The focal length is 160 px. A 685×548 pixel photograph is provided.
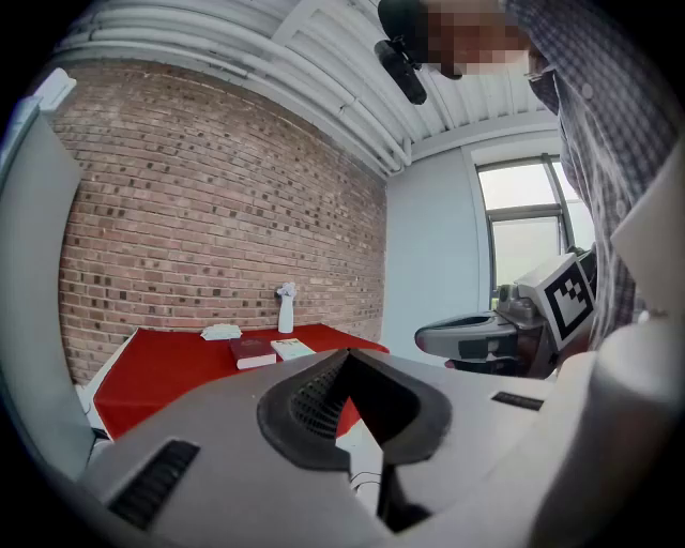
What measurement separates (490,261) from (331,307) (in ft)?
5.108

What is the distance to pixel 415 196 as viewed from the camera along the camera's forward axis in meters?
1.738

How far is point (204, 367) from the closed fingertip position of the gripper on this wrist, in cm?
63.4

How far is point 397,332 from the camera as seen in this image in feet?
5.812

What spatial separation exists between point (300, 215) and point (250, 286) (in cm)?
60.9

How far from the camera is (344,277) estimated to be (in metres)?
1.466

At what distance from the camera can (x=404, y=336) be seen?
5.610 ft

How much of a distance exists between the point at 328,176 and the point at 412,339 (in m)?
1.870

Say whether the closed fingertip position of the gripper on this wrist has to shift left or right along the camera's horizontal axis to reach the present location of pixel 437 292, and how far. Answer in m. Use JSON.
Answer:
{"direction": "right", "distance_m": 0.940}

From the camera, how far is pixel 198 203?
0.679 metres

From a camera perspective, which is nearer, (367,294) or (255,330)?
(255,330)

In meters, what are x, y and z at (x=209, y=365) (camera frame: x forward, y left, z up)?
(0.426, 0.475, -0.334)

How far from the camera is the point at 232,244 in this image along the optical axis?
0.832 m

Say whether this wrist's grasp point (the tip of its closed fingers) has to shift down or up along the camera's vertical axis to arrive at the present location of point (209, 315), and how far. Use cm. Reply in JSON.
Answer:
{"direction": "down", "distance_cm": 19.2}

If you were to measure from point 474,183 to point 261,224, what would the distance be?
6.459 feet

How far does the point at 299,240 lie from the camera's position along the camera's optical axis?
1.147 metres

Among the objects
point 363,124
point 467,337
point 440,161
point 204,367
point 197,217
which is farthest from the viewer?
point 440,161

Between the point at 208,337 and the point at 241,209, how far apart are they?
2.429 ft

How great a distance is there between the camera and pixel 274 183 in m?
0.994

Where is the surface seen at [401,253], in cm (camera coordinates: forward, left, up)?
(182.8, -67.7, 21.0)

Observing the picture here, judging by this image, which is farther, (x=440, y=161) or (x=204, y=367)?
(x=440, y=161)

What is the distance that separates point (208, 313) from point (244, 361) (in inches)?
19.07

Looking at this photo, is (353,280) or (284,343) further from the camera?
(353,280)

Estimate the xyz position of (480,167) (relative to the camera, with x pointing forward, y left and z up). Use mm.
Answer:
(1372, -1596, 1218)

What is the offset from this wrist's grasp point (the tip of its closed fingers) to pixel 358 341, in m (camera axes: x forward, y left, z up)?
(0.802, -0.075, -0.367)

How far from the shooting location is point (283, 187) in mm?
1042

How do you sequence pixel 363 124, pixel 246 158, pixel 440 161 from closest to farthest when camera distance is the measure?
pixel 246 158 → pixel 363 124 → pixel 440 161
